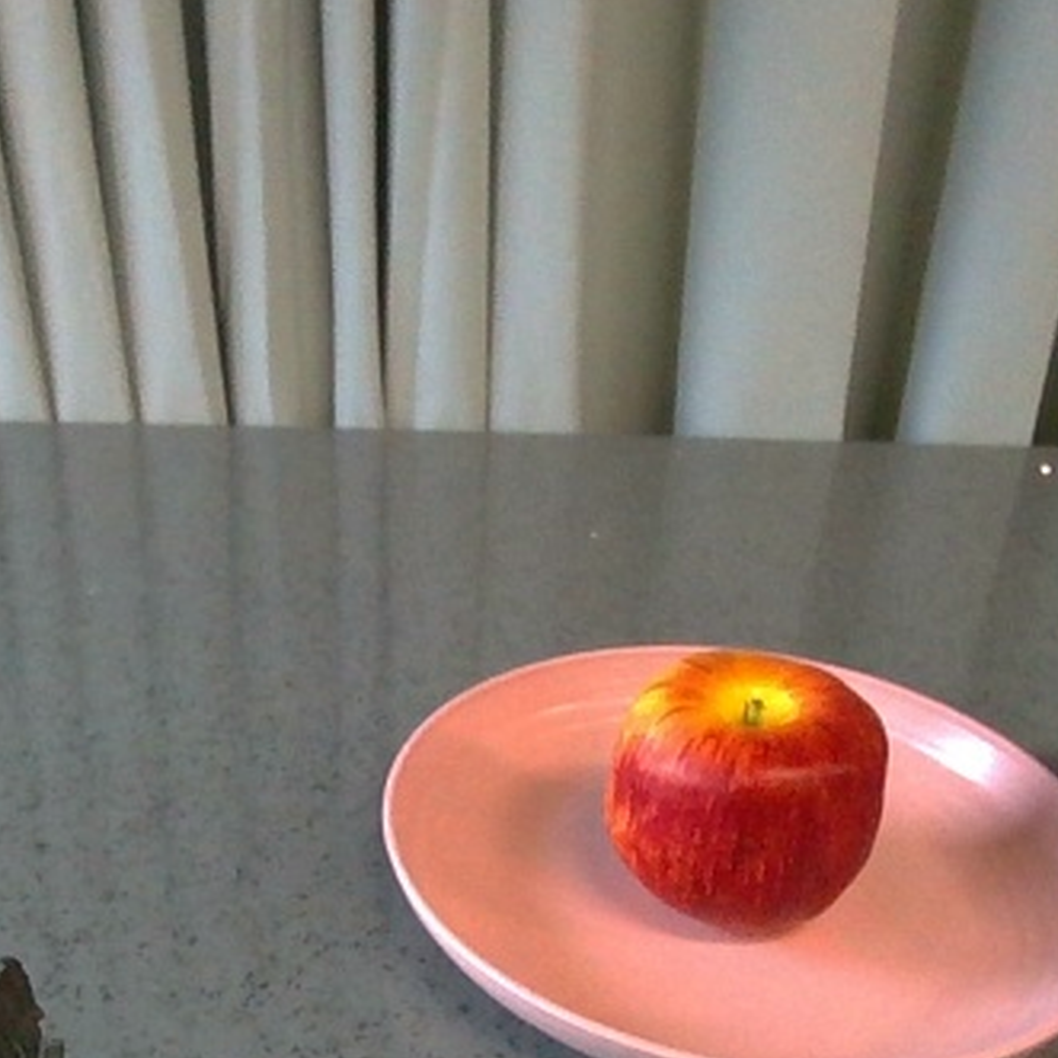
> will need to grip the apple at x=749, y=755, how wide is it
6.6 cm
